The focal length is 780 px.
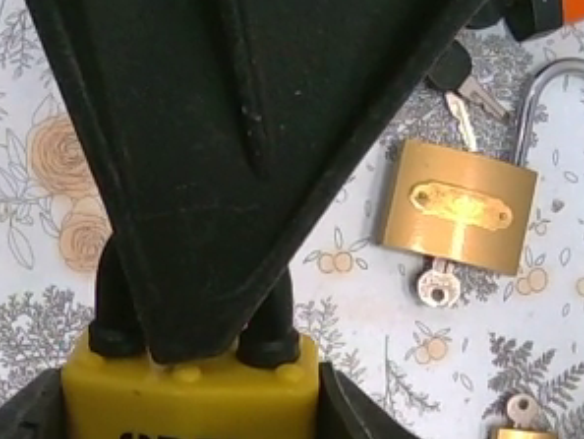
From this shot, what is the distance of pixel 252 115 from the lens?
0.11m

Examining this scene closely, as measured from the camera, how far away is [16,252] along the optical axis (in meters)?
0.34

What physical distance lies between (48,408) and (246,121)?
5.3 cm

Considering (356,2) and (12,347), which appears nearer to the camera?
(356,2)

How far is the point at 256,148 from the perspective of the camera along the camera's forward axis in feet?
0.36

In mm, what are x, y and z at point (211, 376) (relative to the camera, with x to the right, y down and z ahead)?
(-14, 26, 127)

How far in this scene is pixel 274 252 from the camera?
0.379 ft

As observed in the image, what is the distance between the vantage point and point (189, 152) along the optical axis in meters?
0.11

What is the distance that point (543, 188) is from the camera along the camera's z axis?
39.0 centimetres

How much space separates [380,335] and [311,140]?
26.9cm

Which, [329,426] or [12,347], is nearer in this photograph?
[329,426]

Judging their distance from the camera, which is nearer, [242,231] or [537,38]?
[242,231]

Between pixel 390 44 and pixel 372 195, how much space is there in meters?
0.27

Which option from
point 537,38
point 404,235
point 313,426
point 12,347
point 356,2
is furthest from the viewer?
point 537,38

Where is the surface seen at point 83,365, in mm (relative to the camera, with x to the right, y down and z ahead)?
(-35, 25, 127)

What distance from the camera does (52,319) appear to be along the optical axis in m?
0.34

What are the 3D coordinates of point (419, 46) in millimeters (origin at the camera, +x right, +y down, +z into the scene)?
(16, -22, 102)

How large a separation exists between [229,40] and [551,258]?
1.045 ft

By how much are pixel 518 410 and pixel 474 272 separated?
0.07m

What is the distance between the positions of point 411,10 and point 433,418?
0.30 meters

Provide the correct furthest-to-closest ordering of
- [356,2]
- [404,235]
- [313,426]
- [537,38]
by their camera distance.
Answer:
[537,38]
[404,235]
[313,426]
[356,2]

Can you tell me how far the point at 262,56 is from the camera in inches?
4.09

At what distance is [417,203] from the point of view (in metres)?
0.36
